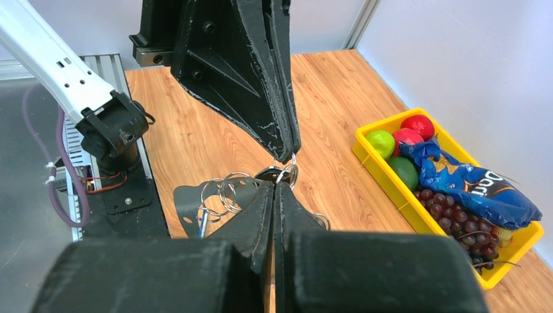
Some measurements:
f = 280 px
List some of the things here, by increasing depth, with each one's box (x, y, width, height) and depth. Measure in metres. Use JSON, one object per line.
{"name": "dark grape bunch", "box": [413, 189, 87, 86], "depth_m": 0.500}
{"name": "yellow plastic basket", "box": [352, 108, 192, 182], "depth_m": 0.546}
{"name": "blue snack bag", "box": [400, 137, 142, 93], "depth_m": 0.555}
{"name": "green apple", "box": [365, 130, 30, 30], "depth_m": 0.606}
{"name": "red apple", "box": [393, 128, 32, 28], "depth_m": 0.624}
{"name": "red apple", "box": [400, 115, 35, 26], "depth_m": 0.671}

